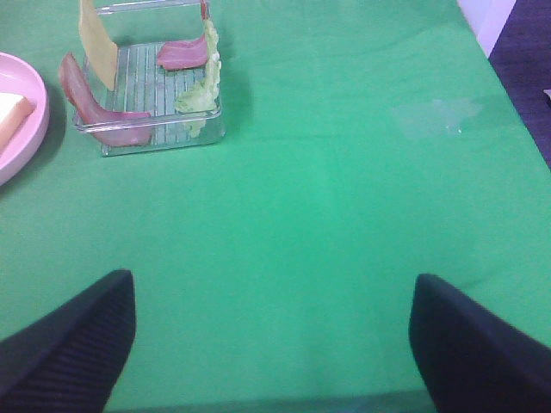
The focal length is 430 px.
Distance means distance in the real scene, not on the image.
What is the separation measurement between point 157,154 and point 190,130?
0.043 m

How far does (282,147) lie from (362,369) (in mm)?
213

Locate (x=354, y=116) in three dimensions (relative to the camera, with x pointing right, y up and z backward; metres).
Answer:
(0.082, 0.077, -0.448)

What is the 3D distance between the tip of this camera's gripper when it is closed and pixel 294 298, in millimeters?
225

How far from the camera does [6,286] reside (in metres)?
0.348

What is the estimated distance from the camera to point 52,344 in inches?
3.09

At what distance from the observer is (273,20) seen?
0.544 metres

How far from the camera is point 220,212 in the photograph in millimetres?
383

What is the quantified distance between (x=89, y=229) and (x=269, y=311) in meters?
0.174

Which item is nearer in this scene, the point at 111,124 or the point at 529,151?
the point at 111,124

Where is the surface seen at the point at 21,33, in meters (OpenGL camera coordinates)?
(-0.313, 0.194, -0.535)

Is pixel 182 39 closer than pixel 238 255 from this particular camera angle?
No

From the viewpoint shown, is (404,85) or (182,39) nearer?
(404,85)

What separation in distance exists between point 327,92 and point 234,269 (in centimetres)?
22.5

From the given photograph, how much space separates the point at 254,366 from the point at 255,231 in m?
0.109

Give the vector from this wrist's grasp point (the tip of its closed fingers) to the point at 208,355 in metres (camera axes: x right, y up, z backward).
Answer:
(-0.049, -0.089, -0.195)

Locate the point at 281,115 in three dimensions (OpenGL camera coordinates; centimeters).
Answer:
(0.7, 7.8, -45.0)

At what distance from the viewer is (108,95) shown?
468 millimetres

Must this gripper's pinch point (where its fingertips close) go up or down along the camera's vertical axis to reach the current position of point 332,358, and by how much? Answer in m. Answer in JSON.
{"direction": "down", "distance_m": 0.090}

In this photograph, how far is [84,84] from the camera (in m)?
0.398

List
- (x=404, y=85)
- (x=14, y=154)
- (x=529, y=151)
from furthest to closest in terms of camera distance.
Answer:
(x=404, y=85)
(x=529, y=151)
(x=14, y=154)

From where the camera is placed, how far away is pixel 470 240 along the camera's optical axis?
1.196ft

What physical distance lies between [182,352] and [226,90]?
10.87 inches

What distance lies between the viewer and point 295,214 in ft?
1.252

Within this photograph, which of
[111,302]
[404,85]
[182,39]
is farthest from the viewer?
[182,39]

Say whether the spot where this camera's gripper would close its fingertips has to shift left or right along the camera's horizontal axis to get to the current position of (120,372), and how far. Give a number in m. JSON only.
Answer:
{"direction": "left", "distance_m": 0.040}

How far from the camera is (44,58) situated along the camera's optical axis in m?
0.507
